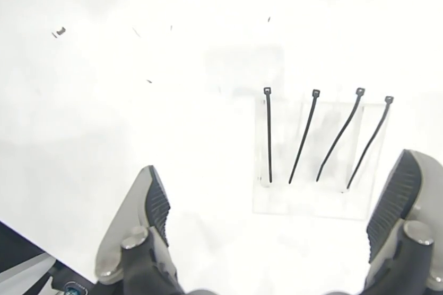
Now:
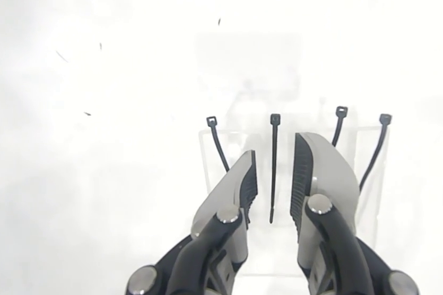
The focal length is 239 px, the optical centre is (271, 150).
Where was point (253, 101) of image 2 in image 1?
[292, 78]
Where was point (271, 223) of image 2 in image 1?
[289, 184]
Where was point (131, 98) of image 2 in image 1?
[190, 66]
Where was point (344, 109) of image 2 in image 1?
[362, 90]
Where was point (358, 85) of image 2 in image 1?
[371, 71]
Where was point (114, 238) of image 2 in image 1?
hidden
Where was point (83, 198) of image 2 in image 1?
[133, 150]
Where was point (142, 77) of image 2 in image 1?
[202, 49]
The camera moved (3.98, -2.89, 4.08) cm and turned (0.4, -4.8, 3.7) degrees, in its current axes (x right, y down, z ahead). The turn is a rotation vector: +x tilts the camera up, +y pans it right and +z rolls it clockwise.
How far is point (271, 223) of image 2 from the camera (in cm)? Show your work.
Same point in image 1: (289, 184)
Lens distortion: small
With the camera's turn undone = (289, 184) rotated by (-0.4, 4.8, -3.7) degrees = (312, 184)
Parallax in x = 312 - 271 = 41 px
Pixels from centre = 312 - 271 = 41 px
Depth = (focal length * move right - pixels from centre * move ahead) / parallax = (239 * 3.98 - 41 * 4.08) / 41 = (951.22 - 167.28) / 41 = 783.94 / 41 = 19.1 cm
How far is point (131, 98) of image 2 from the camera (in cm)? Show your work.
Same point in image 1: (190, 66)
Lens distortion: small
With the camera's turn undone = (190, 66) rotated by (-0.4, 4.8, -3.7) degrees = (207, 75)
Parallax in x = 207 - 131 = 76 px
Pixels from centre = 207 - 271 = -64 px
Depth = (focal length * move right - pixels from centre * move ahead) / parallax = (239 * 3.98 - (-64) * 4.08) / 76 = (951.22 - (-261.12)) / 76 = 1212.34 / 76 = 16.0 cm
